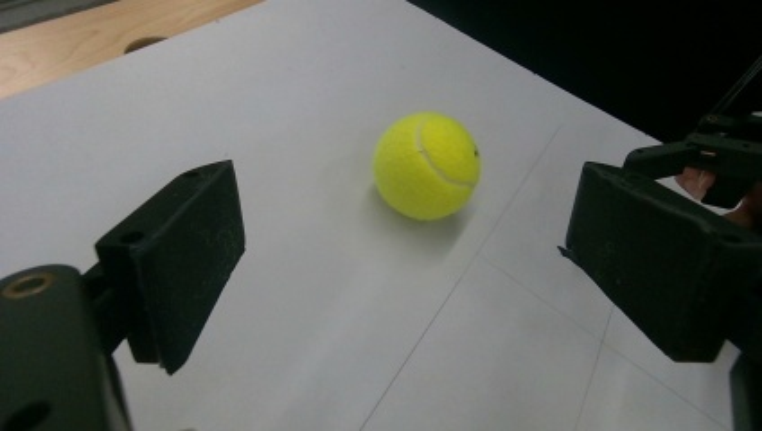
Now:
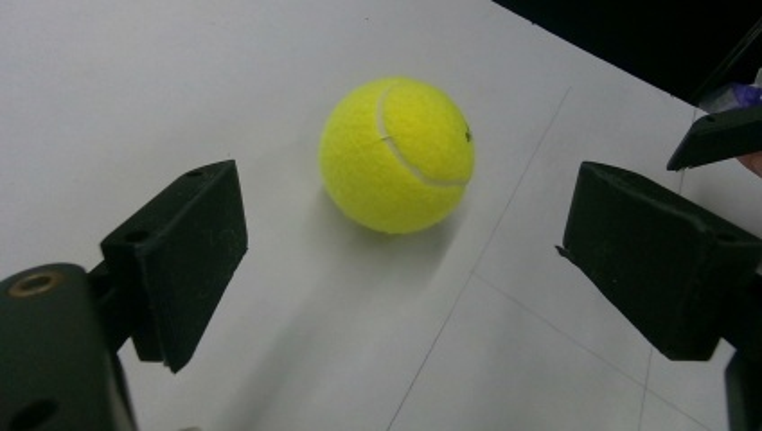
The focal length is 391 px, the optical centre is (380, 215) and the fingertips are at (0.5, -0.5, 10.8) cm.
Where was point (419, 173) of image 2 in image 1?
[442, 175]
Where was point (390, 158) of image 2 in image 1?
[424, 164]
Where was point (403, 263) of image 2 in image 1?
[426, 242]
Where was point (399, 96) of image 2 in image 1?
[431, 124]
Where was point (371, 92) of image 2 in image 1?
[412, 121]
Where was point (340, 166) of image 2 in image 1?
[389, 168]
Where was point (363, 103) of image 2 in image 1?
[407, 128]
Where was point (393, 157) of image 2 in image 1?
[426, 163]
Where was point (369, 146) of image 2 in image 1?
[410, 156]
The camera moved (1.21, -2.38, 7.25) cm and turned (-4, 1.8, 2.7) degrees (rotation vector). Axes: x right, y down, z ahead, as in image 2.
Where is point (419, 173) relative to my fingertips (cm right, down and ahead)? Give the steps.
In image 1: (442, 175)
Lens distortion: small
Corrected for the turn = (442, 175) rotated by (4, -1.8, -2.7) degrees = (427, 145)
Shift in y = 145 - 173 = -28 px
Pixels from centre = 145 - 215 = -70 px
Depth = (focal length * move down - pixels from centre * move ahead) / shift = (391 * (-2.38) - (-70) * 7.25) / (-28) = (-930.58 - (-507.5)) / (-28) = -423.08 / (-28) = 15.1 cm
Right of the camera = (x - centre x) * depth / focal length = (419 - 380) * 15.1 / 391 = 1.5 cm
Down from the camera = (y - centre y) * depth / focal length = (173 - 215) * 15.1 / 391 = -1.6 cm
Offset = (right, down, depth) - fingertips = (1.5, -1.6, 15.1) - (0.5, -0.5, 10.8) = (1.0, -1.1, 4.3) cm
Is that point where the fingertips would close? no
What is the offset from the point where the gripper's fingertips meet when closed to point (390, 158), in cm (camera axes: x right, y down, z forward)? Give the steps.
In image 1: (424, 164)
Lens distortion: small
Corrected for the turn = (424, 164) rotated by (4, -1.8, -2.7) degrees = (409, 134)
Shift in y = 134 - 158 = -24 px
Pixels from centre = 134 - 215 = -81 px
Depth = (focal length * move down - pixels from centre * move ahead) / shift = (391 * (-2.38) - (-81) * 7.25) / (-24) = (-930.58 - (-587.25)) / (-24) = -343.33 / (-24) = 14.3 cm
Right of the camera = (x - centre x) * depth / focal length = (390 - 380) * 14.3 / 391 = 0.4 cm
Down from the camera = (y - centre y) * depth / focal length = (158 - 215) * 14.3 / 391 = -2.1 cm
Offset = (right, down, depth) - fingertips = (0.4, -2.1, 14.3) - (0.5, -0.5, 10.8) = (-0.1, -1.6, 3.5) cm
Is that point where the fingertips would close? no
